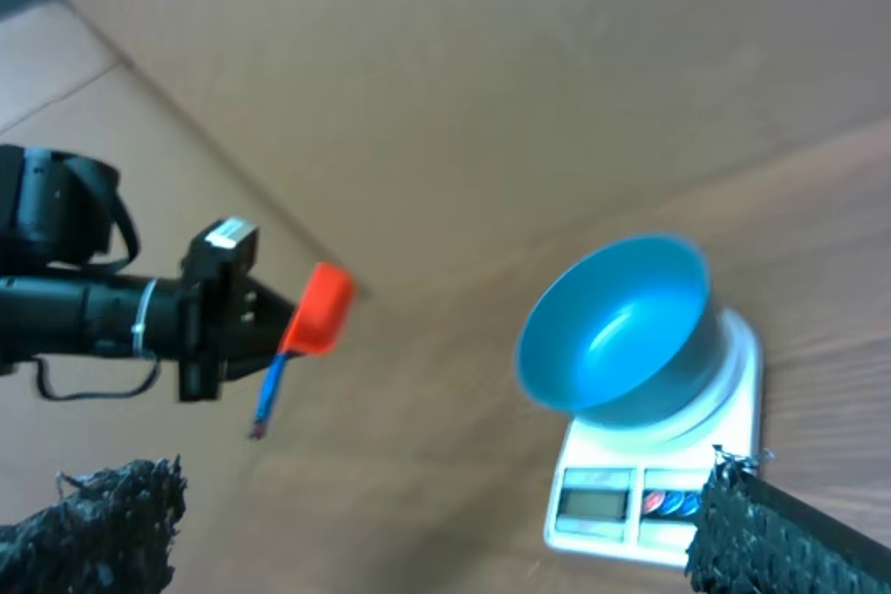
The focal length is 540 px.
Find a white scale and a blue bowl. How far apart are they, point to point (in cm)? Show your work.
White scale: pixel (631, 472), depth ≈ 40.3 cm
Blue bowl: pixel (623, 347), depth ≈ 46.6 cm
Difference in the image plane ≈ 8.8 cm
Depth difference = 46.6 - 40.3 = 6.3 cm
Straight-line distance = √(difference in the image plane² + depth difference²) = √(8.8² + 6.3²) = 10.8 cm
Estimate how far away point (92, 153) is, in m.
0.885
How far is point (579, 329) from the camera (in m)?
0.495
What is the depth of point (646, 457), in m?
0.402
